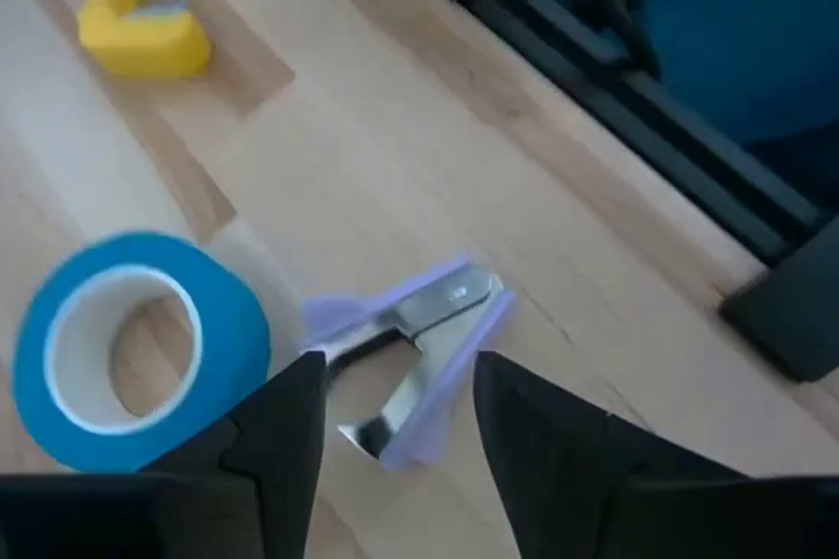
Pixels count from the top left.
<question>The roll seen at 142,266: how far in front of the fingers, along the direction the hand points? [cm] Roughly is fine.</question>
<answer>That'd be 3 centimeters.</answer>
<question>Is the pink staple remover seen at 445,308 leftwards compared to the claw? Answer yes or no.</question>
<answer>no</answer>
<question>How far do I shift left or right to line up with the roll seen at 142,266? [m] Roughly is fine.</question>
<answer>Estimate: 0.07 meters left.</answer>
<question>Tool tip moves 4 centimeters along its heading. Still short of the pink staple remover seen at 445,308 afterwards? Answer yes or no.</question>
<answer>no</answer>
